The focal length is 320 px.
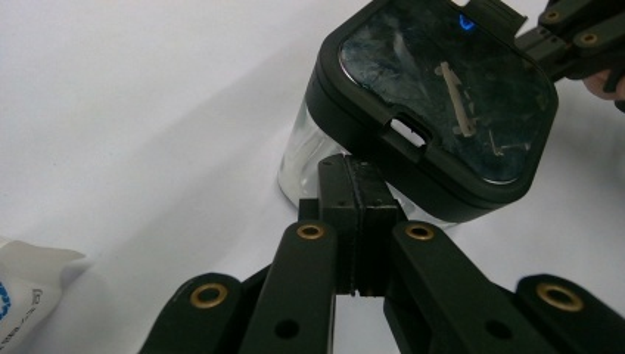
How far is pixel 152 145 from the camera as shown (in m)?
0.156

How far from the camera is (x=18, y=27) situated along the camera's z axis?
167 millimetres

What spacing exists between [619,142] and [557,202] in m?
0.109

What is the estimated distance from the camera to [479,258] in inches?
6.86

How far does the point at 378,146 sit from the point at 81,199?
12.8cm

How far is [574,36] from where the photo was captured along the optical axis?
148 millimetres

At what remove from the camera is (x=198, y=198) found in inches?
5.91

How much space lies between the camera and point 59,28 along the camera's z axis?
6.80 inches

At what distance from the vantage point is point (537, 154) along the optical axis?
0.307 feet

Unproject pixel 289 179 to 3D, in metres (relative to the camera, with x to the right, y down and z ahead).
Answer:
(-0.010, 0.001, 0.144)

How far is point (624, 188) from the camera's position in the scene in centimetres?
23.3

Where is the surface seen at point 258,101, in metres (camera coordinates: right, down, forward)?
(-0.031, -0.044, 0.184)

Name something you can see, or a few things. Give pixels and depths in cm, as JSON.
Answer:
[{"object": "black latching lid", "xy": [434, 111], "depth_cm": 9.1}]

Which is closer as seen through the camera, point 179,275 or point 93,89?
point 179,275

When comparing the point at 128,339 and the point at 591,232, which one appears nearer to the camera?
the point at 128,339

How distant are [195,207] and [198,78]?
7.8cm

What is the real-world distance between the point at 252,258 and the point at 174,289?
1.33 inches

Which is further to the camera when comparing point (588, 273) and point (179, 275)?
point (588, 273)
